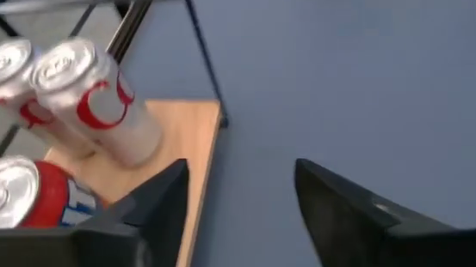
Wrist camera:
<question>What is the vertical displacement of the red can at (x=21, y=193) from the gripper axis in the gripper's own frame (m)? Round it.</question>
<answer>down 0.03 meters</answer>
<question>How much farther forward along the gripper's axis is the red can at (x=21, y=193) than the fingertips (m)? Round it.</question>
<answer>approximately 0.03 meters</answer>
<question>Relative to the gripper, is the red can at (x=21, y=193) on the left? Answer yes or no.</question>
<answer>yes</answer>
